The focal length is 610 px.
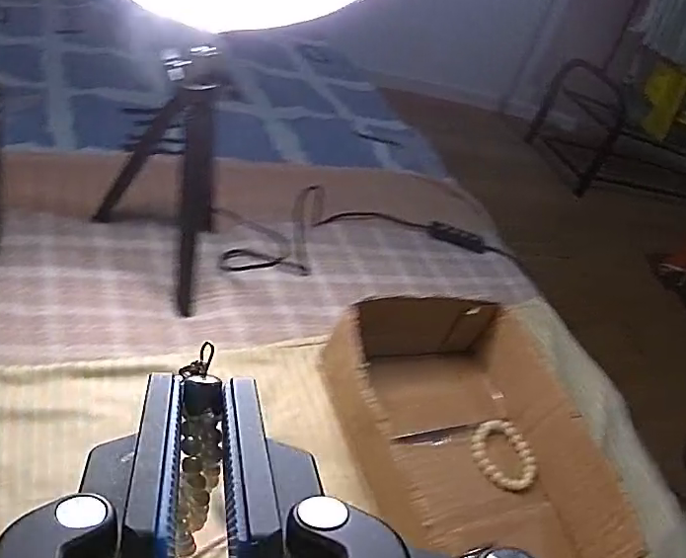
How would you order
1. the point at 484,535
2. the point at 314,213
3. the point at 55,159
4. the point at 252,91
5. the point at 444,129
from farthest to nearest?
the point at 444,129, the point at 252,91, the point at 314,213, the point at 55,159, the point at 484,535

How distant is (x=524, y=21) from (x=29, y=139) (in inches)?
77.81

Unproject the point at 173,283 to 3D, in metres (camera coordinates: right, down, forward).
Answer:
(-0.139, 0.004, 0.486)

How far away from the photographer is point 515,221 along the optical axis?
161.3 cm

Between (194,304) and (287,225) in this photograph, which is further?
(287,225)

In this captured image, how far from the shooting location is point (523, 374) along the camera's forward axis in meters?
0.495

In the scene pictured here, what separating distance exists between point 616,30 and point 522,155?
841 mm

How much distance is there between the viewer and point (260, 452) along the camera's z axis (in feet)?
0.320

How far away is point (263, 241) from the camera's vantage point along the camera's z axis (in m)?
0.569

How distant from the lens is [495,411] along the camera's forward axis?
1.653 feet

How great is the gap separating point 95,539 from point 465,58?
2231 millimetres

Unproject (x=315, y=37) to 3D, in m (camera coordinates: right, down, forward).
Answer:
(-0.042, -0.497, 1.193)

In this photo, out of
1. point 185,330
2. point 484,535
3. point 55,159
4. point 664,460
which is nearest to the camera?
point 484,535

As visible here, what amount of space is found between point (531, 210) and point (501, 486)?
1.374m

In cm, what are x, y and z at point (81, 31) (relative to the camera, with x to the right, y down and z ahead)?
(-39.4, -38.9, 82.7)

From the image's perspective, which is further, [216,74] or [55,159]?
[55,159]

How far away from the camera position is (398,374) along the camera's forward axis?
49.2cm

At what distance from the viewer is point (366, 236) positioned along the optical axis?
0.642 m

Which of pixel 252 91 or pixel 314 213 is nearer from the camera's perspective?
pixel 314 213

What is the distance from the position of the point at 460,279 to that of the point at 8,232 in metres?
0.449

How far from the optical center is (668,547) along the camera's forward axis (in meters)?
0.464

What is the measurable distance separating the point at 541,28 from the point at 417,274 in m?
1.886

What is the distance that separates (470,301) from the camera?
0.504 m
